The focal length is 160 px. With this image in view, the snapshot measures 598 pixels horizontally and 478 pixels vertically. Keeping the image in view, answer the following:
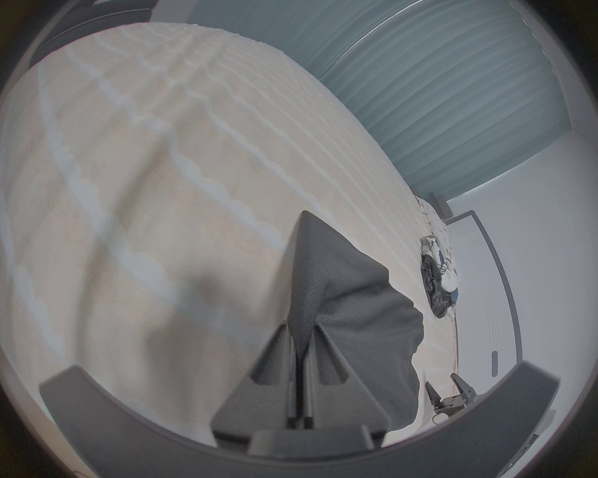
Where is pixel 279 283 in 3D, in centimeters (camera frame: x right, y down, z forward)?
(-1.5, 3.4, 12.5)

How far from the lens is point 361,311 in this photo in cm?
15.9

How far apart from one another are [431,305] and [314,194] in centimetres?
53.7

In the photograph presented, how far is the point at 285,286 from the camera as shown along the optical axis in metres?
0.127

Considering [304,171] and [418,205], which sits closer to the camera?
[304,171]

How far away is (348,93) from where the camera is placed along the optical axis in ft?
3.254

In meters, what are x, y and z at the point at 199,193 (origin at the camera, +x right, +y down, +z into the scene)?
(-0.074, -0.035, 0.108)

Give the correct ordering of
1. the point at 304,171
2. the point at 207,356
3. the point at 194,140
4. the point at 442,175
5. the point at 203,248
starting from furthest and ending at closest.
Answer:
the point at 442,175 → the point at 304,171 → the point at 194,140 → the point at 203,248 → the point at 207,356

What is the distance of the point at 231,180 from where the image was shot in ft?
0.429

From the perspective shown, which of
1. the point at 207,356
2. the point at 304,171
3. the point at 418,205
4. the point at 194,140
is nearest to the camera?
the point at 207,356

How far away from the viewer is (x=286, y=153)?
197 millimetres

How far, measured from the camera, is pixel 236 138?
0.500ft

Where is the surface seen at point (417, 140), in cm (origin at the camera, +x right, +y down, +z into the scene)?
(103.8, -86.0, 106.6)

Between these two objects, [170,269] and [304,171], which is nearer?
[170,269]

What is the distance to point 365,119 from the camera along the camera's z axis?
3.647 ft

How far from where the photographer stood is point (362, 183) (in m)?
0.340

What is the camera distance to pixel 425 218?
0.972 metres

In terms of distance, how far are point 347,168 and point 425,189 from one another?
1661 millimetres

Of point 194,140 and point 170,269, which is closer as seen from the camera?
point 170,269

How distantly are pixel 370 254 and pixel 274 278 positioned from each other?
175mm

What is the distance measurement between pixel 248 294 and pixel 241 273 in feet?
0.051

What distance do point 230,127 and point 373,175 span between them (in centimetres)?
44.1

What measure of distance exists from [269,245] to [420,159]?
5.667ft
